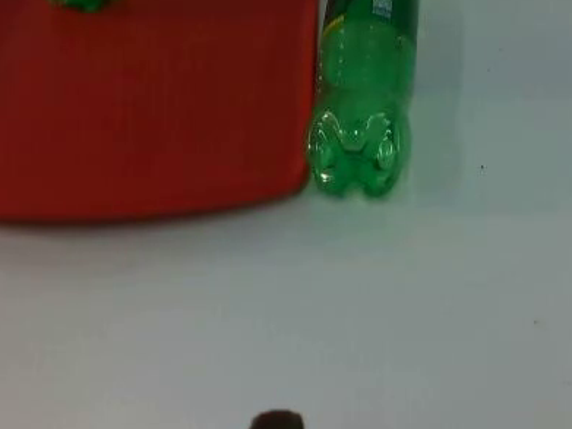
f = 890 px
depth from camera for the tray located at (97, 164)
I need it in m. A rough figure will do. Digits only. 0.55
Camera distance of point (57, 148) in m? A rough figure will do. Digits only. 0.57
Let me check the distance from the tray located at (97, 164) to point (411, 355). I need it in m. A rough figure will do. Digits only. 0.23
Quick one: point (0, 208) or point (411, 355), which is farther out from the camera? point (0, 208)
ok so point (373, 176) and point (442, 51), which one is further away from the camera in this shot point (442, 51)
